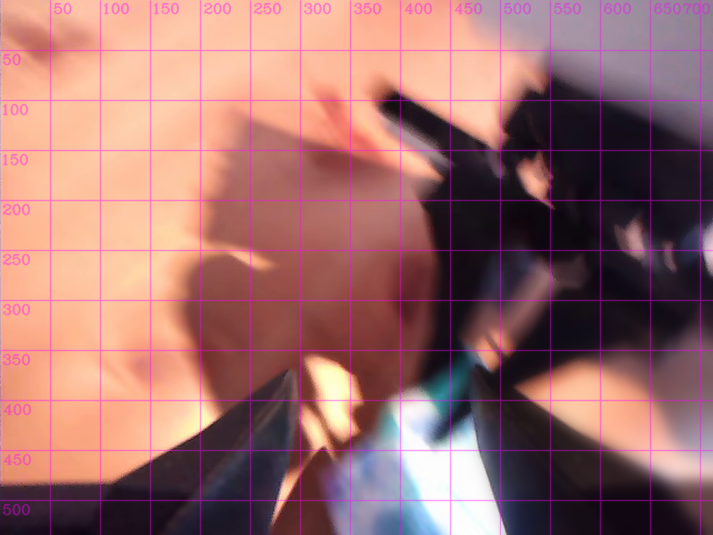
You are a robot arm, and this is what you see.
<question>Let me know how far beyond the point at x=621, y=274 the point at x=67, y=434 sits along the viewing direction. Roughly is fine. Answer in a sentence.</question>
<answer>It's 0.03 m deeper.</answer>
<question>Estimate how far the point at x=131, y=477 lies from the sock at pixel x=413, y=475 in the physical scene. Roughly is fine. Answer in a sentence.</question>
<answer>My estimate is 0.09 m.</answer>
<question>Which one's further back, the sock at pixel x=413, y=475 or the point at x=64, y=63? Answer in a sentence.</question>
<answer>I think the point at x=64, y=63.</answer>
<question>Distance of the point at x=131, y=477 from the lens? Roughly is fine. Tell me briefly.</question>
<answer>Depth: 0.08 m.</answer>
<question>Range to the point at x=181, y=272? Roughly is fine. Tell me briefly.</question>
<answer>Roughly 0.20 m.</answer>
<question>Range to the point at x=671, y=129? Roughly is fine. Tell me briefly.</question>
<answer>Looks like 0.12 m.</answer>
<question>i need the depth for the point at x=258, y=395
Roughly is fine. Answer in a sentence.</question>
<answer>Its depth is about 0.11 m.</answer>
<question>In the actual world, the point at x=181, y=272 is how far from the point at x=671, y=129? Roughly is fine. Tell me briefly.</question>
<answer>Close to 0.16 m.</answer>
